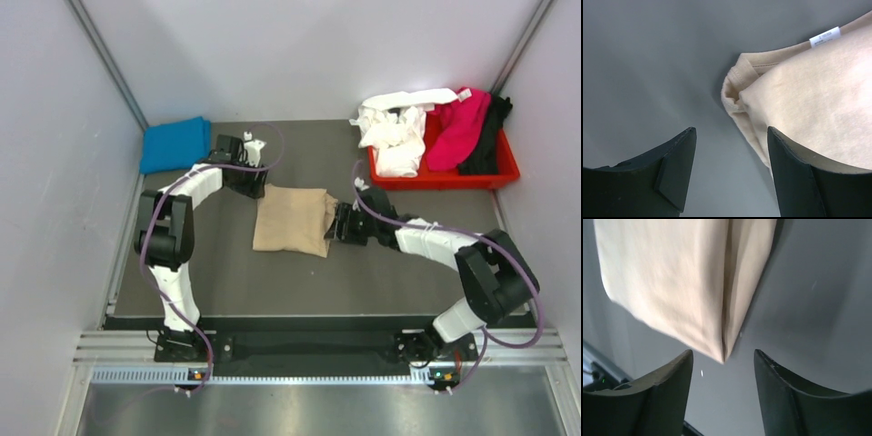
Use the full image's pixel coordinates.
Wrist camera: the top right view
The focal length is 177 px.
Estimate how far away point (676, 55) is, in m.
0.164
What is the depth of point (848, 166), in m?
0.069
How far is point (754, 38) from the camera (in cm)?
16.8
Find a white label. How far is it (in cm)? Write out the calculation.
Pixel: (825, 36)
Edges: (810, 43), (839, 30)
Apparent span = √((839 - 810)² + (43 - 30)²) = 32 px
Real span ≈ 2.8 cm
Distance = focal length × real span / apparent span = 177 × 2.8 / 32 = 15.5 cm
